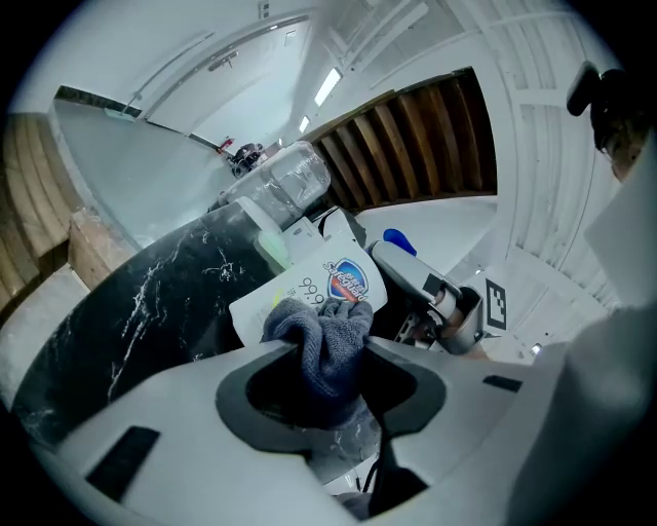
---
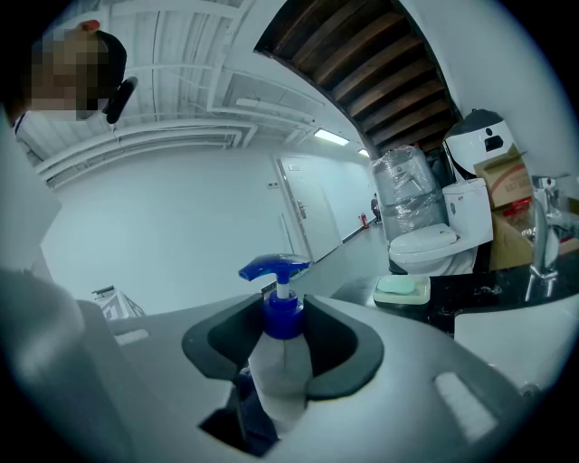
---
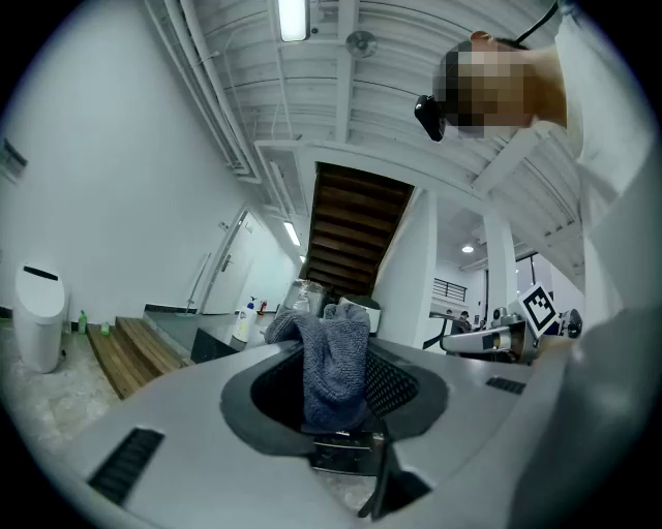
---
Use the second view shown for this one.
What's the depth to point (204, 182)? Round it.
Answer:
1.6 m
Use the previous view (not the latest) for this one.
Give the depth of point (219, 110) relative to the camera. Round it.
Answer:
1.2 m
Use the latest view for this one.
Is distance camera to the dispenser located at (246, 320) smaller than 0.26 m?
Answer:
No
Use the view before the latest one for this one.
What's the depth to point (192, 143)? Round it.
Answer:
1.5 m
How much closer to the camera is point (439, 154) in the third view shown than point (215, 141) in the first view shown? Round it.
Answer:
0.8 m
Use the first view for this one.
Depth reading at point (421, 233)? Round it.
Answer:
1.5 m
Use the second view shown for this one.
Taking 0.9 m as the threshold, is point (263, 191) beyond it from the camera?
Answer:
Yes
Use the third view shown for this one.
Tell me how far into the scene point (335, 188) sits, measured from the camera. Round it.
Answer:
2.0 m
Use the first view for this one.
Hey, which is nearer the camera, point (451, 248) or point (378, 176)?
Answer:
Point (451, 248)
